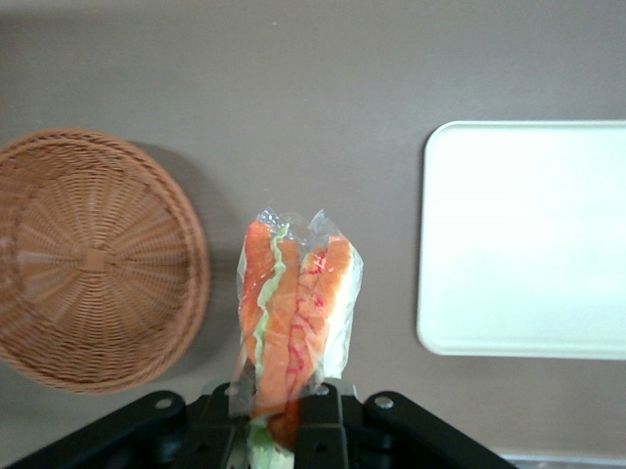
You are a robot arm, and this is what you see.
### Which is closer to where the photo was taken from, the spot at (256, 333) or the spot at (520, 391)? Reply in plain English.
Of the spot at (520, 391) and the spot at (256, 333), the one nearer the lens is the spot at (256, 333).

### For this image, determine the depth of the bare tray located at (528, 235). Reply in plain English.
In this image, the depth of the bare tray located at (528, 235) is roughly 428 millimeters.

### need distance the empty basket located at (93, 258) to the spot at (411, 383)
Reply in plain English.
The empty basket located at (93, 258) and the spot at (411, 383) are 408 millimeters apart.

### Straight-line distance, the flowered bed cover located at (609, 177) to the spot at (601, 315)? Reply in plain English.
I can't find the flowered bed cover in this picture.

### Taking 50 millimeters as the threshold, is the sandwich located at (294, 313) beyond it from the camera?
Yes

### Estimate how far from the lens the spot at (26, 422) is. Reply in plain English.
The z-distance from the camera to the spot at (26, 422) is 496 millimeters.

